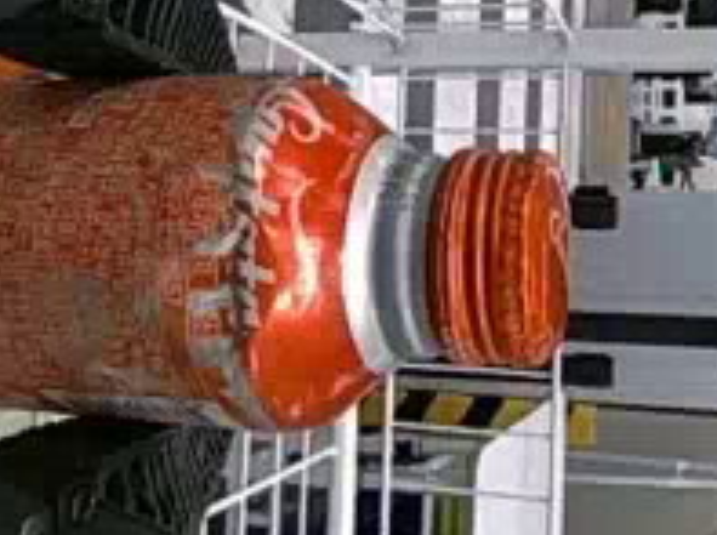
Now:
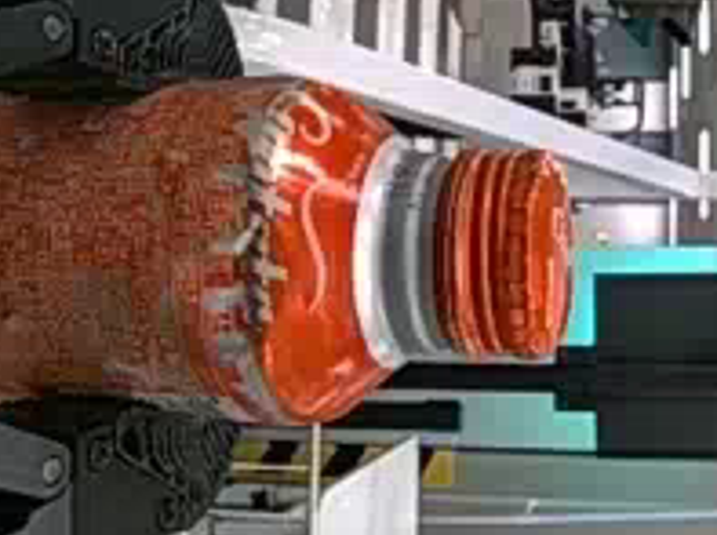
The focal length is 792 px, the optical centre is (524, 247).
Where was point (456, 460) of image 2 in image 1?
[597, 417]
